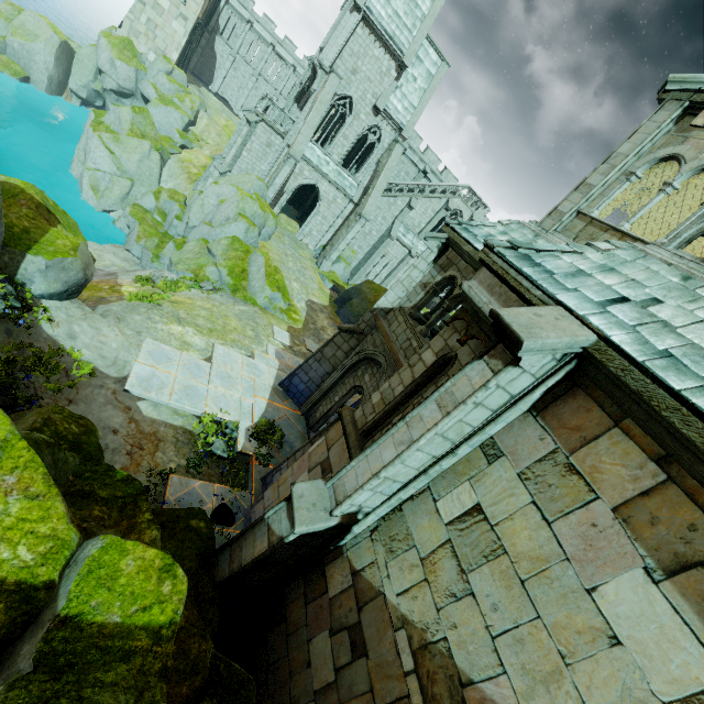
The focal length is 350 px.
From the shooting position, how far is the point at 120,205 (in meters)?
29.1

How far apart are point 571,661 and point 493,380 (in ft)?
9.26

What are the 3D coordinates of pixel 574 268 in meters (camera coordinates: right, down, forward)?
(3.27, -1.22, 5.17)

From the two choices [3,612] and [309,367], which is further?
[309,367]

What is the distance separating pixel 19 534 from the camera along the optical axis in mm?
3055

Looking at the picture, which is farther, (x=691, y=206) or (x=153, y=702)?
(x=691, y=206)

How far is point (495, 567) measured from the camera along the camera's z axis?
420 cm

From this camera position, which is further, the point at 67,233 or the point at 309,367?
the point at 309,367

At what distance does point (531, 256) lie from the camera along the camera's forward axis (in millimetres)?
5559

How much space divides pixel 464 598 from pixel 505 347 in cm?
313

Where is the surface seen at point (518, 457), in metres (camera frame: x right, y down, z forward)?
(2.14, 1.35, 4.53)

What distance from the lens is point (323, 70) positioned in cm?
2603

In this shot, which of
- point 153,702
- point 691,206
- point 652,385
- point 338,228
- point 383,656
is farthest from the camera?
point 338,228

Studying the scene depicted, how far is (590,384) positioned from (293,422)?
10.3 metres

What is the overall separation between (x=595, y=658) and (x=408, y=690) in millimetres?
2331

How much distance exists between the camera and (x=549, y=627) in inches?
141

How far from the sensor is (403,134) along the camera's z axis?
29250 mm

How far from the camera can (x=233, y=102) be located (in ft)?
179

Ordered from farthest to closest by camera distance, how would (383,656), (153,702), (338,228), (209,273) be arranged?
(338,228), (209,273), (383,656), (153,702)

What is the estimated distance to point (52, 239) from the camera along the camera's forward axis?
8.89 metres

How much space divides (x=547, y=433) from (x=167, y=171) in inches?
1462

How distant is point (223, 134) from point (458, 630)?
171ft

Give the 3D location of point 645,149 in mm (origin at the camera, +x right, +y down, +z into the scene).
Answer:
(7072, -4896, 8492)
